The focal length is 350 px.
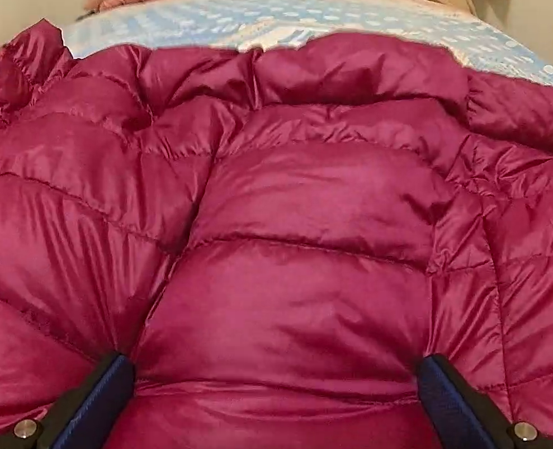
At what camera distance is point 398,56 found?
16.4 cm

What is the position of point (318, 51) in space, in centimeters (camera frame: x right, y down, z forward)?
(2.3, -9.5, 17.1)

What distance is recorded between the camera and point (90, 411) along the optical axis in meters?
0.068

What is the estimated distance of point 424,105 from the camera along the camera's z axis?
0.516ft

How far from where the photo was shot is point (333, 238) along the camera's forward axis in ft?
0.383

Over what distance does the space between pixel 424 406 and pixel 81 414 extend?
0.096 m

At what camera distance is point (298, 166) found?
0.135 metres

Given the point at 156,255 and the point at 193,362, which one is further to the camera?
the point at 156,255

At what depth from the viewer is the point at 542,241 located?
0.368 ft

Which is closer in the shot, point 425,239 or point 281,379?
point 281,379

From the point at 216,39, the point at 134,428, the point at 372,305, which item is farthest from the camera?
the point at 216,39

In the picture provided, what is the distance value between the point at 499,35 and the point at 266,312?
36.50 inches

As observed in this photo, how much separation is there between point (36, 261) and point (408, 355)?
135 millimetres

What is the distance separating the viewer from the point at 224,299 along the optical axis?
10.5cm

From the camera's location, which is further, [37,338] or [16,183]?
[16,183]

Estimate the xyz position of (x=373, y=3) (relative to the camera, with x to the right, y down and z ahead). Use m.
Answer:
(0.253, -0.590, 0.744)

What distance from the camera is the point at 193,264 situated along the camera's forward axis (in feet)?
0.391

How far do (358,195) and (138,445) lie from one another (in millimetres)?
111

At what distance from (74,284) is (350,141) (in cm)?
12.5

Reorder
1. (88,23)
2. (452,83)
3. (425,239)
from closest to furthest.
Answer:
(425,239), (452,83), (88,23)

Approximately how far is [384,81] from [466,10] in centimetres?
162.0

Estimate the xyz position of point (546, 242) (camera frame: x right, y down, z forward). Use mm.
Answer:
(114, 5, 112)

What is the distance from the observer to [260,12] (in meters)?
0.587
